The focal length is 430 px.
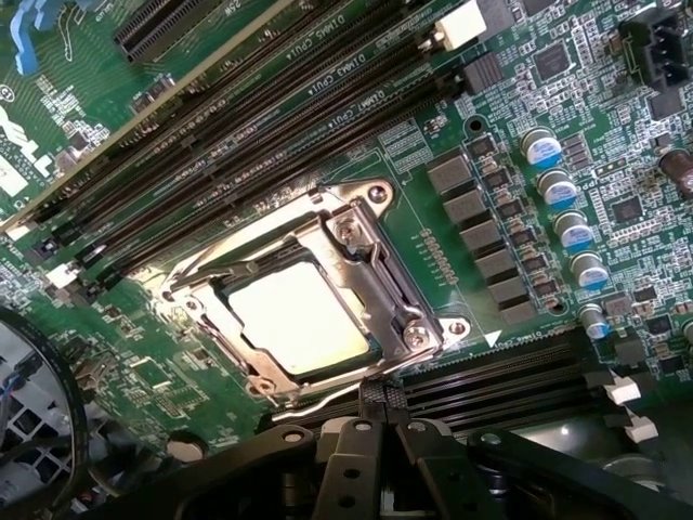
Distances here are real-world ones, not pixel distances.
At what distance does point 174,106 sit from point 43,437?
23.6 centimetres

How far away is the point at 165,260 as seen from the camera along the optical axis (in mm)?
156

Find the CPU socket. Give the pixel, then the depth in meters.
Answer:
(315,294), 0.142 meters

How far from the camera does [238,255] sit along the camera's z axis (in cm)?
14.5

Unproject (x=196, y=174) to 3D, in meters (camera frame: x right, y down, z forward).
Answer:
(-0.046, -0.028, 0.132)

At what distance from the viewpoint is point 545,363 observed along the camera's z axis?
0.145 m

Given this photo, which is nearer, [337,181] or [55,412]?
[337,181]

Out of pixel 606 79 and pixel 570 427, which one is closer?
pixel 606 79

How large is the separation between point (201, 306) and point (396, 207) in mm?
81

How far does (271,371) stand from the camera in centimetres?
16.7

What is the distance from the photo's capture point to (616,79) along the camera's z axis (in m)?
0.100

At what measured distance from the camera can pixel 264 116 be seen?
0.119 meters

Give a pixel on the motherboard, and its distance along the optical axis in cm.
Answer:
(520, 163), 11.4 cm

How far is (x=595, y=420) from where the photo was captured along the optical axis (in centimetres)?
15.9

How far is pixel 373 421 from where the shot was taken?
11.1cm

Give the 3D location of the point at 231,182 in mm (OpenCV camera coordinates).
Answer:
(-35, -25, 131)

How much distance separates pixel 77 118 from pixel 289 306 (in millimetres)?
89

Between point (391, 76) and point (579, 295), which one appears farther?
point (579, 295)

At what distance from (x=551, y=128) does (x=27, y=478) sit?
307 mm
